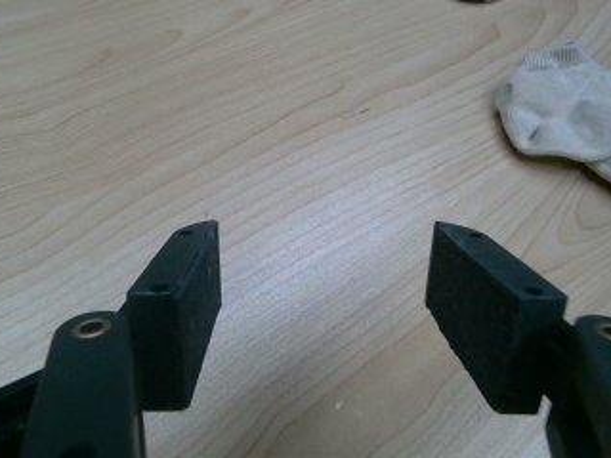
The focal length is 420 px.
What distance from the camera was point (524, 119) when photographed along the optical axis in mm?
225

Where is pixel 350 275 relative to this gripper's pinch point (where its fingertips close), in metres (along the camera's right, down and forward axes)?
(0.013, 0.011, 0.049)

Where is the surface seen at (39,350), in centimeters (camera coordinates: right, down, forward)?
(-8.9, 4.1, 13.3)

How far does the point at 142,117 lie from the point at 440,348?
0.169 meters

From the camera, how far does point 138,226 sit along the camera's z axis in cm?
16.5

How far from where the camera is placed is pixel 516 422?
13.8 centimetres

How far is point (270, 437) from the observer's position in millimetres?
127

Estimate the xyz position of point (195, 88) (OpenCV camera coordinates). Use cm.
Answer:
(-5.8, -7.4, 21.6)

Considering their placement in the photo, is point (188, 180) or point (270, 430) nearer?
point (270, 430)

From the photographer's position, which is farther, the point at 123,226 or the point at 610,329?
the point at 123,226

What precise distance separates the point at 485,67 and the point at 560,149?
0.247ft

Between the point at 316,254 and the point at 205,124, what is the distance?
0.291 feet

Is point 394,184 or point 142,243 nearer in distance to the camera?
point 142,243

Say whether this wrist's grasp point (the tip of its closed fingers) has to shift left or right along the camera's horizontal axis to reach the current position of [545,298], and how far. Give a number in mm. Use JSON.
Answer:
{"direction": "right", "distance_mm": 35}

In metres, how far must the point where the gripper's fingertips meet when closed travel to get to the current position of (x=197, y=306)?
0.041

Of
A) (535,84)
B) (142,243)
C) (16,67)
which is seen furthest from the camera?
(535,84)

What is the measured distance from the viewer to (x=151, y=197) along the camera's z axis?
0.173 metres

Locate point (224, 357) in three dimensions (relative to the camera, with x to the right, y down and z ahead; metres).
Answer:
(-0.028, 0.044, 0.139)

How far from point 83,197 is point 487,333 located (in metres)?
0.160

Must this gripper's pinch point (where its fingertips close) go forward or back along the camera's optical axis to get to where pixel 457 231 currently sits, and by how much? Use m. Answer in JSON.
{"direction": "back", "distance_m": 0.019}

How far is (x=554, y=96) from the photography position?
235 mm

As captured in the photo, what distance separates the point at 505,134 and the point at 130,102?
0.193 metres

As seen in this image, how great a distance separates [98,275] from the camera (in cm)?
15.1

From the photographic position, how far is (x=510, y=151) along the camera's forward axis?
212mm

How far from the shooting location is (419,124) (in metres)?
0.217

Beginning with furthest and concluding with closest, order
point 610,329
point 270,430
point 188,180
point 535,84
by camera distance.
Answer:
1. point 535,84
2. point 188,180
3. point 270,430
4. point 610,329

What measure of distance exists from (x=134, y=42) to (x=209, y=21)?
0.158 feet
